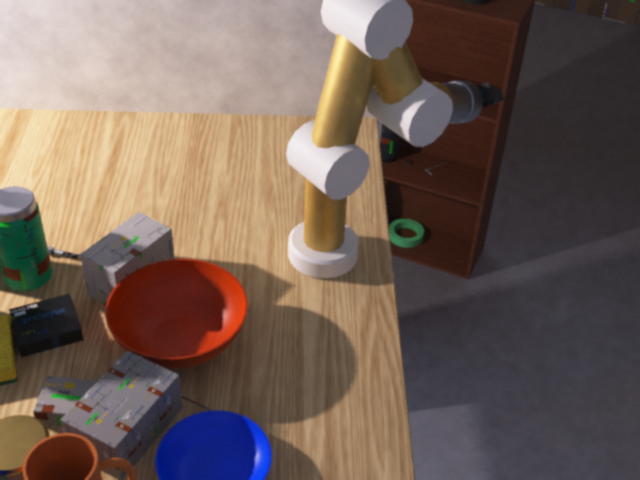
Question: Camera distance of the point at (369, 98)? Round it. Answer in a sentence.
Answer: The camera is 1.2 meters from the point at (369, 98).

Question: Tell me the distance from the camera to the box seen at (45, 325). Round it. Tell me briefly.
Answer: Estimated at 1.2 meters.

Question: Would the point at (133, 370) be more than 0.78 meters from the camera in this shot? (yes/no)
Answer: yes

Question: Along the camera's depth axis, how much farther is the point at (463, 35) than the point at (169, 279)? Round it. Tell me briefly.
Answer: 1.1 meters, approximately.

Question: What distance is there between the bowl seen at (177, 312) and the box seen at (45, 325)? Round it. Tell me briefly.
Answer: Around 0.2 meters, point to point.

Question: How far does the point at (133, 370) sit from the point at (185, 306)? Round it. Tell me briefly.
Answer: Close to 0.2 meters.

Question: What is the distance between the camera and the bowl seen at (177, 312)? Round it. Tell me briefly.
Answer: Estimated at 1.2 meters.

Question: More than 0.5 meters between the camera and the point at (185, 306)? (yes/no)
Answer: yes

